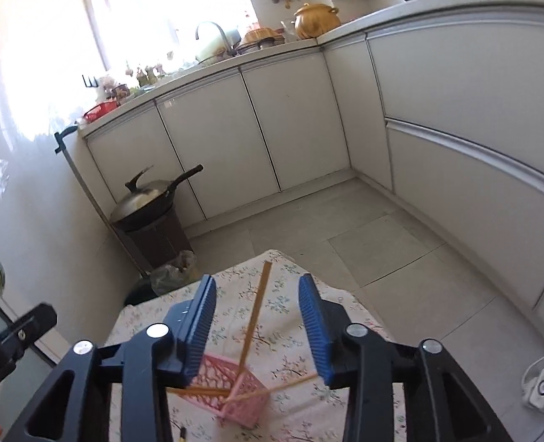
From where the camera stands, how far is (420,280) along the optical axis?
69.8cm

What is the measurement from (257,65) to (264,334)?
105.4cm

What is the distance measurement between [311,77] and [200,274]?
3.381 feet

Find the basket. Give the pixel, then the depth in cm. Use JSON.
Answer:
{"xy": [249, 410], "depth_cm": 27.0}

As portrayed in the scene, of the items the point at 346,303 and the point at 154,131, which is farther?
the point at 154,131

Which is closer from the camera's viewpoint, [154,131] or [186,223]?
[154,131]

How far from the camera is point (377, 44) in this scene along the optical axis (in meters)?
0.637

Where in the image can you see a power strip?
[543,392]

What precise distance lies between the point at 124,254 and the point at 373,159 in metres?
1.213

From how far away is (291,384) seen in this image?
32.6cm

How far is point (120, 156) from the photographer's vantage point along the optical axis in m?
1.024

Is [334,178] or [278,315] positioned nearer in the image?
[278,315]

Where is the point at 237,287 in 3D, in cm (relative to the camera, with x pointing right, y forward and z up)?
(-7.4, 53.5, -14.2)

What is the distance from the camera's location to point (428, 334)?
0.541m

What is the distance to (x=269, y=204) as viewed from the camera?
133.1cm

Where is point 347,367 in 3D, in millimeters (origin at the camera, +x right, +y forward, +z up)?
(23, 65, -43)

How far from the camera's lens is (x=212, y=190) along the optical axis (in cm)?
121.9

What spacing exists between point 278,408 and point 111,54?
204.3 cm

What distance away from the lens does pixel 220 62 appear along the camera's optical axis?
942 mm
